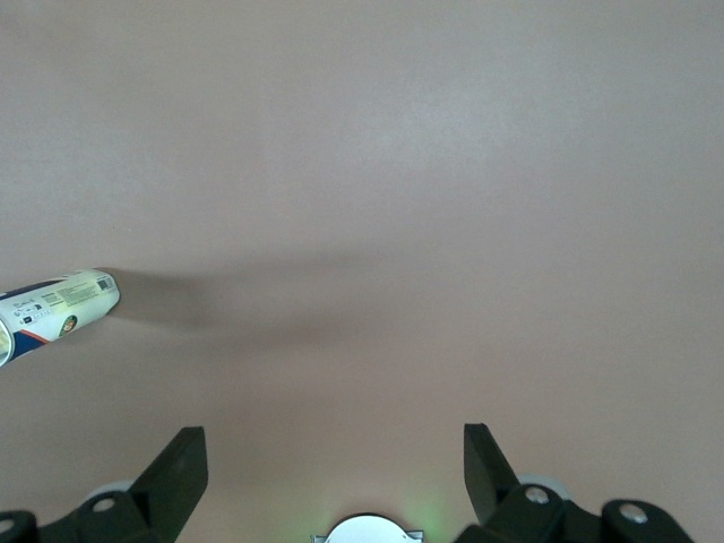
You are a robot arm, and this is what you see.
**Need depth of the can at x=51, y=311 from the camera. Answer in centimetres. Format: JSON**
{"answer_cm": 50.9}

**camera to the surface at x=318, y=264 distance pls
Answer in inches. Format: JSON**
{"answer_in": 24.9}

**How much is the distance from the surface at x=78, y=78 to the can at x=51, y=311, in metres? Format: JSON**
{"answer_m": 0.320}

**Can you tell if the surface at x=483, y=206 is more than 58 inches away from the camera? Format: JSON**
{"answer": false}

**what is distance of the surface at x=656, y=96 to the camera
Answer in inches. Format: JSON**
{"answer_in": 22.7}

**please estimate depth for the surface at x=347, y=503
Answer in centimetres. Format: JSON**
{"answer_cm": 71.3}

